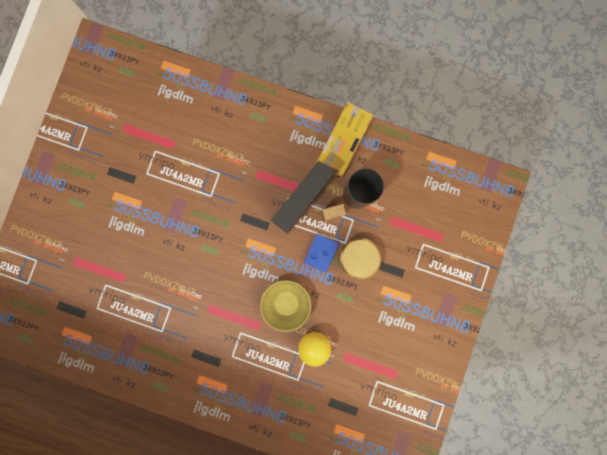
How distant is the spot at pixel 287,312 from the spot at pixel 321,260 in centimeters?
13.0

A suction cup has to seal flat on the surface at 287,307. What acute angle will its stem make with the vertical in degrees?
0

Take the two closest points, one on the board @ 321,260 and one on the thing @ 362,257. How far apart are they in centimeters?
1.0

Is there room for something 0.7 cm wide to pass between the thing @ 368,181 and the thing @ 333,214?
Yes.

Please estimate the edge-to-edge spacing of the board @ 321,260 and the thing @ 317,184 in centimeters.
4.7

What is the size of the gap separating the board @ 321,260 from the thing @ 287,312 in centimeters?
4.9

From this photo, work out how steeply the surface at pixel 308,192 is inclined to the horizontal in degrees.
0

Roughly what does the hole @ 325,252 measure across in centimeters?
1.3

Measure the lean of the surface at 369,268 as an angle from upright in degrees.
89

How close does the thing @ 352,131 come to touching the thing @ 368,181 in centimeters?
1.6

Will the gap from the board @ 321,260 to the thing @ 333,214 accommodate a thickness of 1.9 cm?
Yes.

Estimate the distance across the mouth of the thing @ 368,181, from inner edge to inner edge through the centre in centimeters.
6.5

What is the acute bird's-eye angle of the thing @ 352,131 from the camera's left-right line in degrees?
63

